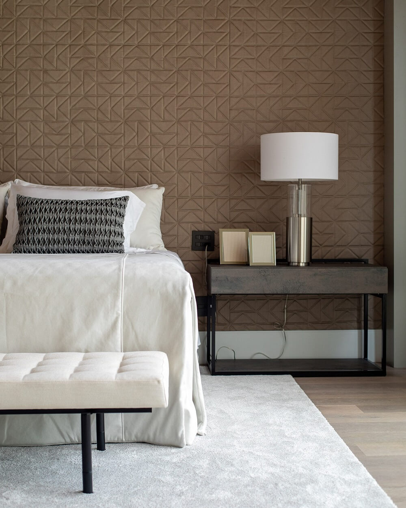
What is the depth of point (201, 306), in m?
3.520
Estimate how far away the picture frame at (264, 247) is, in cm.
323.2
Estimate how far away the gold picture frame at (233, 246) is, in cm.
331.4
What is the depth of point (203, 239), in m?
3.527
